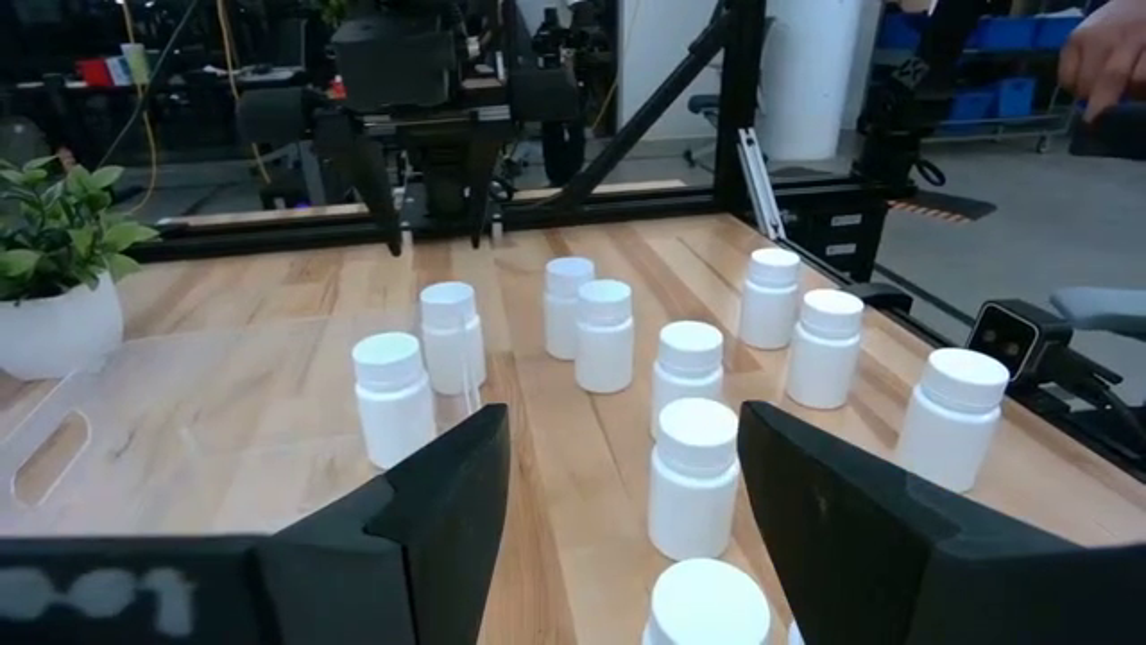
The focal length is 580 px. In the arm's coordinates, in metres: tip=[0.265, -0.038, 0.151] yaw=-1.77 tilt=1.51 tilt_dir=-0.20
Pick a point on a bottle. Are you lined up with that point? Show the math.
Bottle: at (829, 328)
Going straight down, the gripper lands: below the image
Gap right in the image ≈ 0.143 m
Gap up in the image ≈ 0.234 m
Image right, in the arm's axes = (cos(yaw), sin(yaw)) = (cos(-1.77), sin(-1.77)) = (-0.198, -0.980)
Image up, in the arm's axes = (-sin(yaw), cos(yaw)) = (0.980, -0.198)
Move = gap right * image right + gap up * image up = 0.143 * (-0.198, -0.980) + 0.234 * (0.980, -0.198) = (0.201, -0.186) m
New position = tip + move = (0.265, -0.038) + (0.201, -0.186) = (0.466, -0.224) m
Length of the move = sqrt(0.201^2 + (-0.186)^2) = 0.274 m
Lined up (within 0.02 m)? 0.274 >= 0.02, so no
